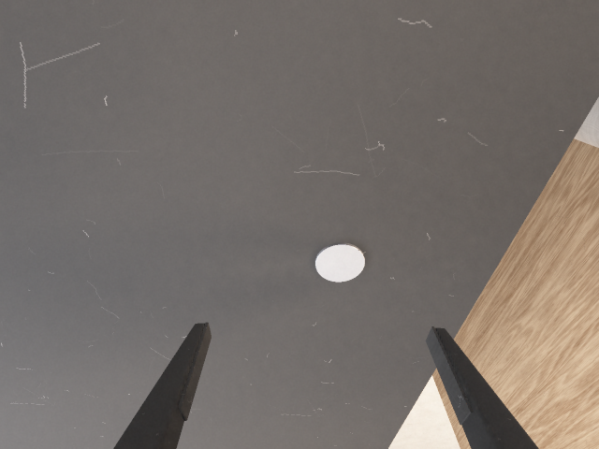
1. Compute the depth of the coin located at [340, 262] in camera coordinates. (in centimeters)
14.2 centimeters
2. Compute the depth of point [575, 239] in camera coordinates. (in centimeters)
43.8 centimeters
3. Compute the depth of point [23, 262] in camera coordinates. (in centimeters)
14.7 centimeters
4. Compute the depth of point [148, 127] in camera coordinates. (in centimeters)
10.9 centimeters
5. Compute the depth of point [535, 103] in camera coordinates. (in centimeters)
10.3 centimeters
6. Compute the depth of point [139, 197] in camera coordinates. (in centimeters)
12.6 centimeters
